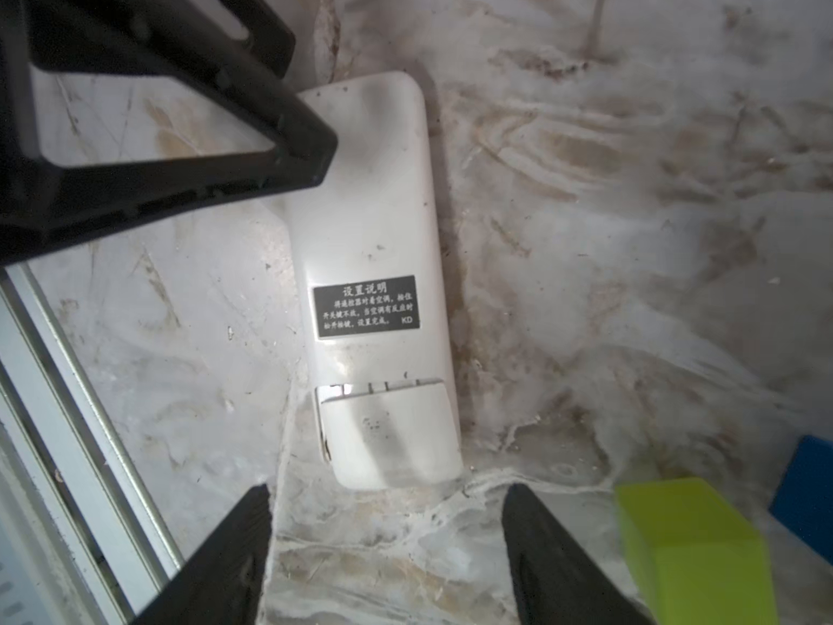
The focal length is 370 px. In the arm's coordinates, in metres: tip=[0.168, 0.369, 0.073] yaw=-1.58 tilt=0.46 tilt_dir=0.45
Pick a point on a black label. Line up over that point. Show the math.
Black label: at (376, 306)
Going straight down, the gripper lands at: (405, 441)
Error right in the picture ≈ -0.009 m
Error up in the picture ≈ 0.045 m
Picture right, in the arm's axes = (cos(yaw), sin(yaw)) = (cos(-1.58), sin(-1.58)) = (-0.009, -1.000)
Picture up, in the arm's axes = (-sin(yaw), cos(yaw)) = (1.000, -0.009)
Move = error right × picture right + error up × picture up = -0.009 × (-0.009, -1.000) + 0.045 × (1.000, -0.009) = (0.045, 0.009) m
New position = tip + move = (0.168, 0.369) + (0.045, 0.009) = (0.213, 0.378) m
Distance to move = √(0.045² + 0.009²) = 0.046 m
Lined up already (within 0.02 m)? 0.046 ≥ 0.02, so no
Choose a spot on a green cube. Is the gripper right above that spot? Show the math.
Green cube: at (694, 549)
Going straight down, the gripper lands at: (405, 441)
Error right in the picture ≈ 0.086 m
Error up in the picture ≈ -0.019 m
Picture right, in the arm's axes = (cos(yaw), sin(yaw)) = (cos(-1.58), sin(-1.58)) = (-0.009, -1.000)
Picture up, in the arm's axes = (-sin(yaw), cos(yaw)) = (1.000, -0.009)
Move = error right × picture right + error up × picture up = 0.086 × (-0.009, -1.000) + (-0.019) × (1.000, -0.009) = (-0.020, -0.086) m
New position = tip + move = (0.168, 0.369) + (-0.020, -0.086) = (0.148, 0.283) m
Distance to move = √((-0.020)² + (-0.086)²) = 0.088 m
Lined up (within 0.02 m)? 0.088 ≥ 0.02, so no
